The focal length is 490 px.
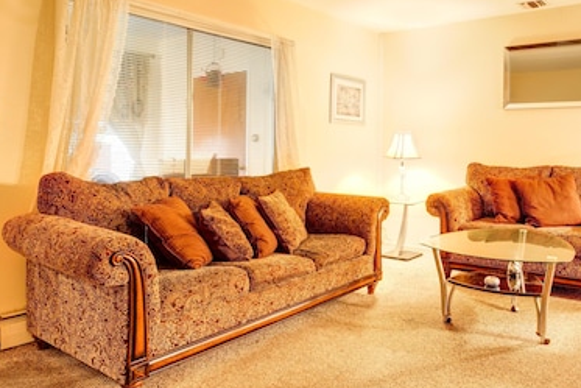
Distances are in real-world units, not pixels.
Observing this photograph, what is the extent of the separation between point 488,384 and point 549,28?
3485 mm

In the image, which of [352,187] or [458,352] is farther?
[352,187]

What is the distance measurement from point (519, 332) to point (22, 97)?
312cm

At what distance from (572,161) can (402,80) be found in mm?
1994

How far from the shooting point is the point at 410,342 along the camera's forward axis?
2698 millimetres

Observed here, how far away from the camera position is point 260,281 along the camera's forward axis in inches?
107

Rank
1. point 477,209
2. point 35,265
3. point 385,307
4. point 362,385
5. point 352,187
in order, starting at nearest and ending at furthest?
point 362,385 → point 35,265 → point 385,307 → point 477,209 → point 352,187

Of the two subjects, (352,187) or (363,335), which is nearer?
(363,335)

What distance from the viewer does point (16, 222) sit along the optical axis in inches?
104

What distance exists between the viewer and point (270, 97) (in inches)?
171

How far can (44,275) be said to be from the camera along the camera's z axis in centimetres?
269

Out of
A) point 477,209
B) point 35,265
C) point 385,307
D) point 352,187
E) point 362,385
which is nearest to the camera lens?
point 362,385

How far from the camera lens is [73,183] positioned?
2.77 meters

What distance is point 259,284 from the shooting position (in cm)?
273

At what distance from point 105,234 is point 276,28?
268cm

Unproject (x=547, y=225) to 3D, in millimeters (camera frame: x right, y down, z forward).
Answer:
(2022, 250, 3606)

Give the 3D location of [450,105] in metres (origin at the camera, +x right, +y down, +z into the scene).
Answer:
(1.70, -0.94, 4.89)

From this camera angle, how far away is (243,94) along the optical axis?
4.17m

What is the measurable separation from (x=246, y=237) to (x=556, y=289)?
2.44 meters

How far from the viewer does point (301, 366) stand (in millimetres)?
2476

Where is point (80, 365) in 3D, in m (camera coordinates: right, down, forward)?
(-1.02, 0.84, 2.67)

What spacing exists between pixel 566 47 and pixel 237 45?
2958 millimetres

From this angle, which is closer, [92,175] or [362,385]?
[362,385]
